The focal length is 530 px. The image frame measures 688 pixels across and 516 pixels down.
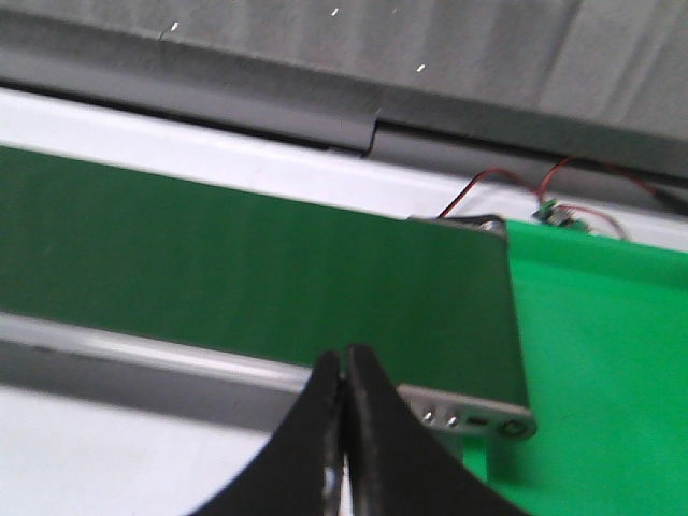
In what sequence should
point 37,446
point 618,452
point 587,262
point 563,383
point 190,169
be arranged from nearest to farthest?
point 37,446 < point 618,452 < point 563,383 < point 587,262 < point 190,169

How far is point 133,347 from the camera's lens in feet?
0.991

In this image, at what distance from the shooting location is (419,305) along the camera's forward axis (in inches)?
13.57

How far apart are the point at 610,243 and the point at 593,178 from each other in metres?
0.120

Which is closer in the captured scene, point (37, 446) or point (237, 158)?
point (37, 446)

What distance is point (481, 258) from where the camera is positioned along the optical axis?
0.386 meters

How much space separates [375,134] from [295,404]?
517 millimetres

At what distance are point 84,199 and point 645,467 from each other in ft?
1.390

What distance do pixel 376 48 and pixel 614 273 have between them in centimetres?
32.9

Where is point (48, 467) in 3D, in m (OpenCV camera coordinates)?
(-0.169, 0.129, 0.310)

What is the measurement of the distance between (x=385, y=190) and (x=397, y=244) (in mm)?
177

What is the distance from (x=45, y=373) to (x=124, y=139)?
0.292 meters

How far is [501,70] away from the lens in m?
0.565

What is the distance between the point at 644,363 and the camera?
416mm

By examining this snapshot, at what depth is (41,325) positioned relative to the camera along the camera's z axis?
0.303 m

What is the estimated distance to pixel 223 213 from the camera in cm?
38.9

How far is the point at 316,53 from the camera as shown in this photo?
0.546m

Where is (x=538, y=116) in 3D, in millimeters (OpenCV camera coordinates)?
(192, -125, 517)

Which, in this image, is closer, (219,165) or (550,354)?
(550,354)

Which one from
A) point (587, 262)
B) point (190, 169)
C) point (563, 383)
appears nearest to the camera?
point (563, 383)

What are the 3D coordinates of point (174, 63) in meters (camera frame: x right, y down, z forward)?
(-0.167, -0.182, 0.535)

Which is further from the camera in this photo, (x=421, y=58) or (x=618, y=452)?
(x=421, y=58)

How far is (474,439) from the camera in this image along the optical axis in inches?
12.64
